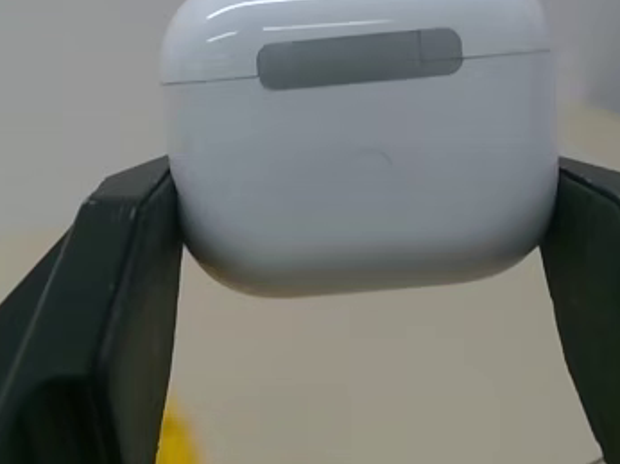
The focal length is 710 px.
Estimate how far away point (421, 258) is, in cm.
8.8
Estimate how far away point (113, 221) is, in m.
0.079
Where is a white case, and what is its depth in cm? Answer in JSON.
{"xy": [361, 103], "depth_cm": 8.5}
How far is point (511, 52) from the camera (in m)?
0.085
